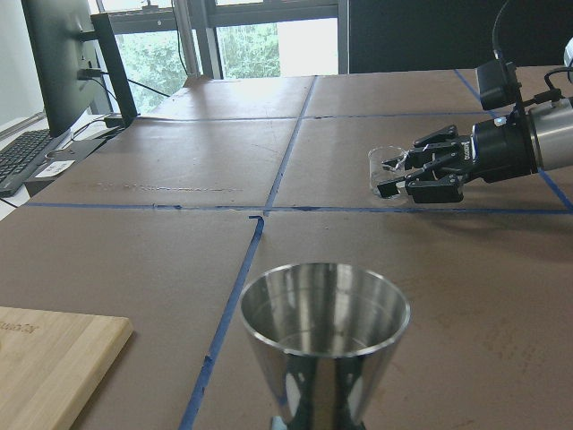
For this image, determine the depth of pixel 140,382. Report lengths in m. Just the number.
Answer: 0.355
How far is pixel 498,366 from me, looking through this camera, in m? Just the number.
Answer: 0.341
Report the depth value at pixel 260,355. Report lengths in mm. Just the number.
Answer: 200
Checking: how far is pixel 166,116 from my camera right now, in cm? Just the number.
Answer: 100.5
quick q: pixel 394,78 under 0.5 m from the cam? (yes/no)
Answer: No
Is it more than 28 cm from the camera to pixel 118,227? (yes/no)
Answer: Yes
